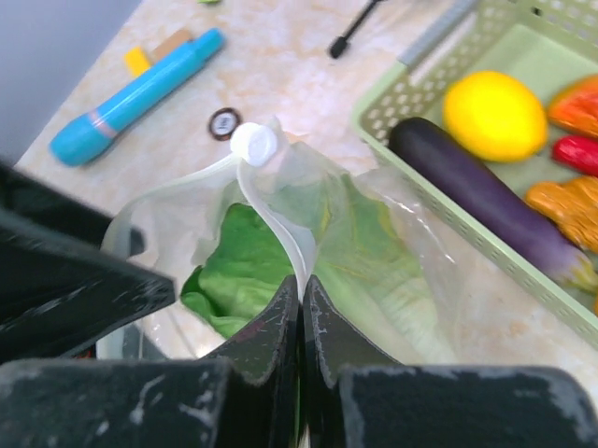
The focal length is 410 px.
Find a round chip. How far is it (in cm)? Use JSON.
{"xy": [226, 120], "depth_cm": 44.3}
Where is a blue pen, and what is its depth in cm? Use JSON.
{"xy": [83, 140], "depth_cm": 45.1}
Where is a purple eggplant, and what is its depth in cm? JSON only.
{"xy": [427, 148], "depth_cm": 32.3}
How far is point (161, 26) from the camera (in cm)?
51.5
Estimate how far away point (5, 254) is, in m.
0.131
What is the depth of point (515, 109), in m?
0.299
